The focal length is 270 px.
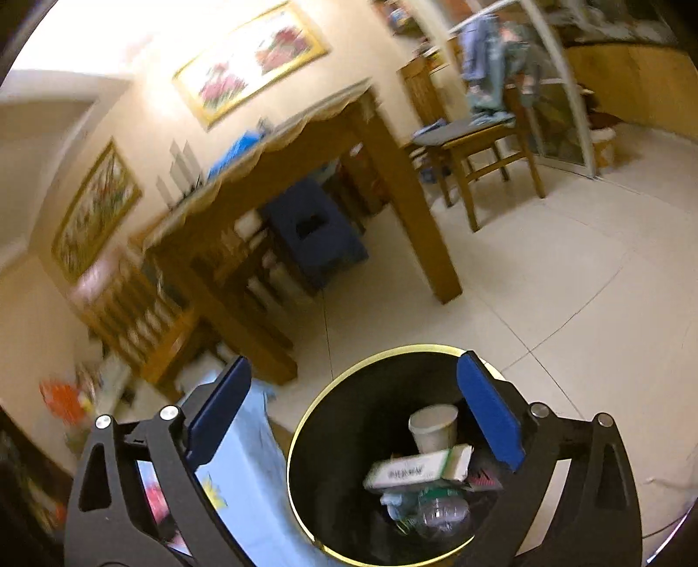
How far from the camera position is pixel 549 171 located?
1183mm

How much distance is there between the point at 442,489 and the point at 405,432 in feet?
0.40

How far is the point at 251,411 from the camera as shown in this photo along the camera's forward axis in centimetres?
37.9

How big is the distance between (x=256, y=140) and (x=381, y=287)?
971 mm

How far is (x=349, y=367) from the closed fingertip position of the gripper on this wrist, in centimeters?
88.4

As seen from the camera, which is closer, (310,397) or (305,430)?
(305,430)

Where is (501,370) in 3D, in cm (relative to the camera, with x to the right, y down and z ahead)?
(41.4, 24.9, 62.9)

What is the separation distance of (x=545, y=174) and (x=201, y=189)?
1.69m

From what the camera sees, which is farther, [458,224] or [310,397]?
[458,224]

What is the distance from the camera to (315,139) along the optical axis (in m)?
0.62

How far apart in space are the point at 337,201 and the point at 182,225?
1.21 meters

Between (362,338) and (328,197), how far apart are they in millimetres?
759

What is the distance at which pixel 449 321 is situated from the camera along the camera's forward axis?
0.87 m

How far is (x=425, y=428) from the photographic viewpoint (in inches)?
11.92

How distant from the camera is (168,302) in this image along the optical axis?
1.12 m

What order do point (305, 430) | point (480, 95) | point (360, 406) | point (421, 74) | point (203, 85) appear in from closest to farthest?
point (305, 430) < point (360, 406) < point (480, 95) < point (421, 74) < point (203, 85)

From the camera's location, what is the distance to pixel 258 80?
161.0 cm

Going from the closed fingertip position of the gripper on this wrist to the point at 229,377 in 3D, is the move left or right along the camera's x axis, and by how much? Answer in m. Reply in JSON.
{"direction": "left", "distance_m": 0.048}

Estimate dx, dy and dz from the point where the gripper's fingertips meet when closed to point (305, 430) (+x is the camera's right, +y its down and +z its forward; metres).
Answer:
(-0.056, 0.140, 0.148)

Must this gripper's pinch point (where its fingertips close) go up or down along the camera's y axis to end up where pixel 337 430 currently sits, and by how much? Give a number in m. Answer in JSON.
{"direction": "down", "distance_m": 0.157}

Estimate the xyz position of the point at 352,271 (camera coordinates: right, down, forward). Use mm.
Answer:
(5, -54, 1511)

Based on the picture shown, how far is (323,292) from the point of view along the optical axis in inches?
58.63

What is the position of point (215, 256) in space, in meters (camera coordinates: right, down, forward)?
(-0.823, -0.145, 1.463)

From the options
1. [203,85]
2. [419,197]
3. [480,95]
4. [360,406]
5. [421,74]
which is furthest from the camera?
[203,85]

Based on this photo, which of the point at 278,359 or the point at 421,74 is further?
the point at 421,74

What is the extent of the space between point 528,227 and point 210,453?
1260 millimetres

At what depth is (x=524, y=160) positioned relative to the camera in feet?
4.67
